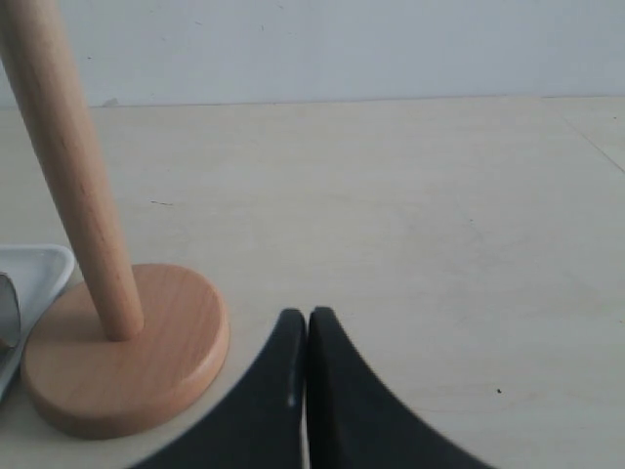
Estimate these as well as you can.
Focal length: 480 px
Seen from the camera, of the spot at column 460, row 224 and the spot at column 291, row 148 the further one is the spot at column 291, row 148.
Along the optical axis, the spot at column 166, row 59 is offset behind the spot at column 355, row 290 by 10.3 inches.
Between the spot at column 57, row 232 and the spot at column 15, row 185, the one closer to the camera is the spot at column 57, row 232.
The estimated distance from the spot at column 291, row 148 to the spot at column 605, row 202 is 13.0 inches.
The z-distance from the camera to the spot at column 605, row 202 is 18.4 inches.
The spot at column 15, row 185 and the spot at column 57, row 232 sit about 4.4 inches from each other.
